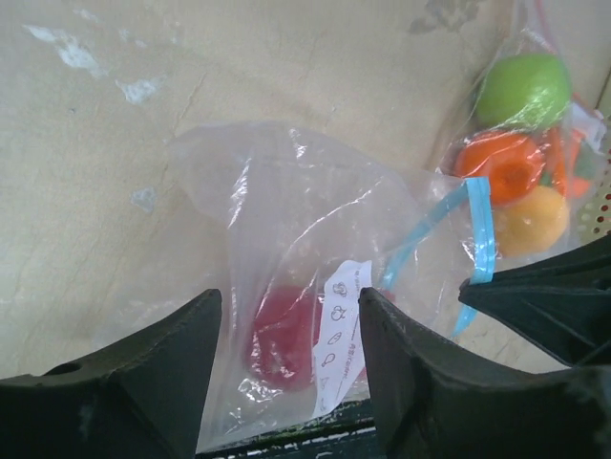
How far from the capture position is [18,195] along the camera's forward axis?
21.8 cm

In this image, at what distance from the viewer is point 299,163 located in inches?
11.93

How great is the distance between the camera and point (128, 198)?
0.810ft

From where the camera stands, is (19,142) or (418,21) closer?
(19,142)

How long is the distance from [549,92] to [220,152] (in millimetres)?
290

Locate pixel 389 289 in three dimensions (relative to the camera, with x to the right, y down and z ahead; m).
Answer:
(0.080, 0.057, 0.376)

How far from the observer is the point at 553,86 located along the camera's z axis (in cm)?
32.4

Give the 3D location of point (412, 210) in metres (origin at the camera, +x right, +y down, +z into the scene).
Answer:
(0.102, -0.022, 0.370)

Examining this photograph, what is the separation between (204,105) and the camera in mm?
258

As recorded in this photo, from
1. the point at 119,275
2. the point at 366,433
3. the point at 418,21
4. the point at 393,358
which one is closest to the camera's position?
the point at 393,358

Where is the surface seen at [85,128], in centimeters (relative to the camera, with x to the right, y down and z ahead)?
(-13.9, -6.4, 22.7)

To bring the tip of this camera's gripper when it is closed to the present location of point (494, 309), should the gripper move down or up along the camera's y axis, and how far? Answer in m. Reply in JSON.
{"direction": "down", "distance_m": 0.026}

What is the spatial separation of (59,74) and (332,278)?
0.201 m

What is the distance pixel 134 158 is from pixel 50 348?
13.8 centimetres

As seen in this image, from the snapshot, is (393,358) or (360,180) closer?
(393,358)

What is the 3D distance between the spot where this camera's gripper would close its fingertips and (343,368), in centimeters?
11.6

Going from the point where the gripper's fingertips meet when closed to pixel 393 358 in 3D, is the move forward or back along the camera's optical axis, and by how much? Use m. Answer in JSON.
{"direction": "back", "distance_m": 0.055}

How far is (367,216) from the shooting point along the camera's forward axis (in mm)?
346

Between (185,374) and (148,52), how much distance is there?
0.215 m

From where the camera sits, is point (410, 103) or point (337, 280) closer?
point (337, 280)

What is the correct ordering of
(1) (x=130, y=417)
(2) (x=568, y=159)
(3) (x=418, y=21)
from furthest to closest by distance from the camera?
(2) (x=568, y=159) > (3) (x=418, y=21) > (1) (x=130, y=417)

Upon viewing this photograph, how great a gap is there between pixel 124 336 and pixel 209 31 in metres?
0.221

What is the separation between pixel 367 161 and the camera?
335mm

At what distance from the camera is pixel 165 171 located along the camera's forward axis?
0.255 m

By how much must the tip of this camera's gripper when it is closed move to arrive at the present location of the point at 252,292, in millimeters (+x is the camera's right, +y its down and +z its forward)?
(-39, 24, 156)

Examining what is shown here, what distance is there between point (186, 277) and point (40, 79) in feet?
0.499

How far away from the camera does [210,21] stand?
0.813 feet
